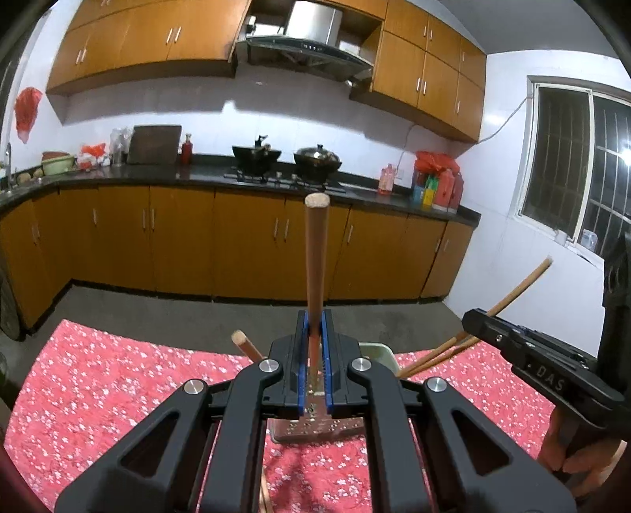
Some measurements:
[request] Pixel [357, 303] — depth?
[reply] Approx. 5.8 feet
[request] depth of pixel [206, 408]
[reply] Approx. 0.2 feet
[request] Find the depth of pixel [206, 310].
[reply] Approx. 4.4 feet
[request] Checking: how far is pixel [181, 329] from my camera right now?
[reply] Approx. 3.7 feet
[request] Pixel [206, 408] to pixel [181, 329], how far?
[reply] Approx. 4.4 feet
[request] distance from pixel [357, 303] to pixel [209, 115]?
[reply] Approx. 5.8 feet
